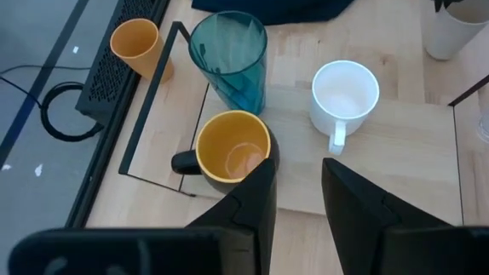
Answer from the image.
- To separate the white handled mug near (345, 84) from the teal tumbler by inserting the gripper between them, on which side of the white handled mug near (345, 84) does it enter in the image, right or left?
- Left.
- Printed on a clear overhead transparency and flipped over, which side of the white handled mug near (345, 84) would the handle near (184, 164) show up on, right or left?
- Right.
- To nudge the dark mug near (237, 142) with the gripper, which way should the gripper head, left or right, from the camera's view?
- Left.
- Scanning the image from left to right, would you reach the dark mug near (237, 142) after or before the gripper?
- Before.
